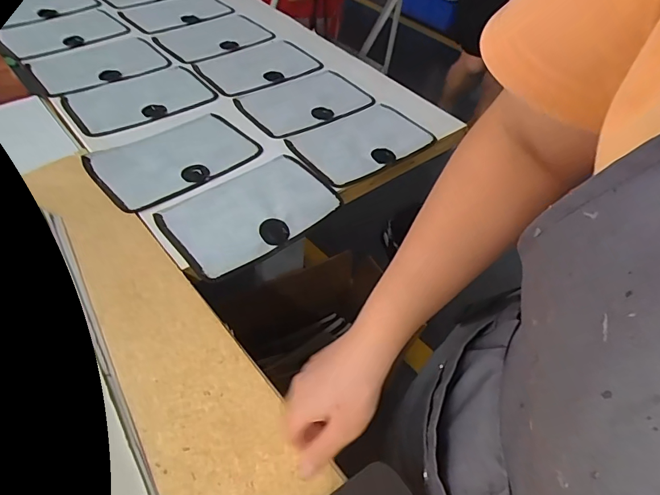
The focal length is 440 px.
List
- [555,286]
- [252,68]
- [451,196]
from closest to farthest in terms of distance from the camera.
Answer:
1. [555,286]
2. [451,196]
3. [252,68]

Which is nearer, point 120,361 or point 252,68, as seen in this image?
point 120,361

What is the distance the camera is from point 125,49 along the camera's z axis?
85.6 cm

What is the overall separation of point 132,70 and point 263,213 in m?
0.478

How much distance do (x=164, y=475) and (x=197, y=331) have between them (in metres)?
0.135

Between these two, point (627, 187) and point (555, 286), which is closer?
point (627, 187)

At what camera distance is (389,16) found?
198.9 cm

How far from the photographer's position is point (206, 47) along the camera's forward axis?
88.2 centimetres

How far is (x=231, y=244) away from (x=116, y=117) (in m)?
0.394

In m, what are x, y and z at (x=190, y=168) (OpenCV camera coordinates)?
(-0.197, -0.111, 0.615)

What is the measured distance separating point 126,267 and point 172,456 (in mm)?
222

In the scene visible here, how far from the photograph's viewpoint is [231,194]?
1.921 ft

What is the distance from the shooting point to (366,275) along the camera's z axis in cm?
124.7

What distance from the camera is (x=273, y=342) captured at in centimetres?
115.1

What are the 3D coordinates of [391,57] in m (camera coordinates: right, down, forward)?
(0.318, -0.988, 2.267)

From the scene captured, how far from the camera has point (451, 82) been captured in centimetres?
162.1

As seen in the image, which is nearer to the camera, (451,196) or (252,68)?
(451,196)

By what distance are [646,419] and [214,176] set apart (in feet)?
1.868

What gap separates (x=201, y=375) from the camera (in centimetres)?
42.3

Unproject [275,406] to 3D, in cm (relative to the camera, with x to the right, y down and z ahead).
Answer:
(-5.1, 14.9, 40.8)

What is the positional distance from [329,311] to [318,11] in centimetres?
116.3

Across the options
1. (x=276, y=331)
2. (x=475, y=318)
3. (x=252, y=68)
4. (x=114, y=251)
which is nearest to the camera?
(x=475, y=318)

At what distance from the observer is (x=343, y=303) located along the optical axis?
1.211m
